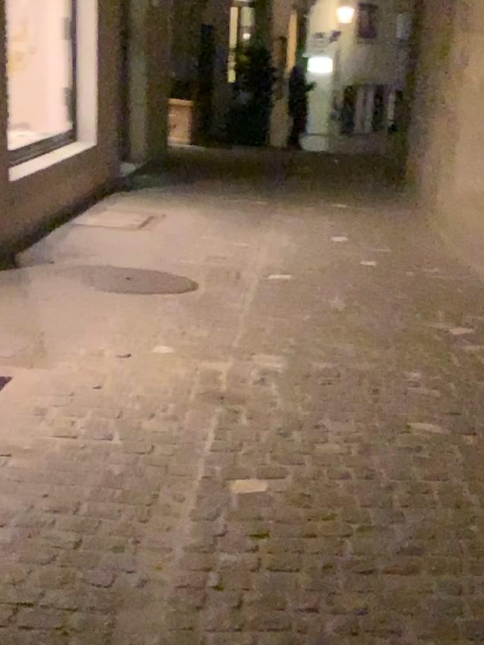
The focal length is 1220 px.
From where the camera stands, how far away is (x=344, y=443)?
13.1 ft

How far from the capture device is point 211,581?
2978 mm

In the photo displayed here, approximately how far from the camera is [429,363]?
4912 millimetres

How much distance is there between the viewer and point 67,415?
4.18 m

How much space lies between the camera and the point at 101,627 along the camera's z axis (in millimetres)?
2732

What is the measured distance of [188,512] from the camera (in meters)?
3.40

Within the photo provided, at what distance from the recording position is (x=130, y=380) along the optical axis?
4582 mm
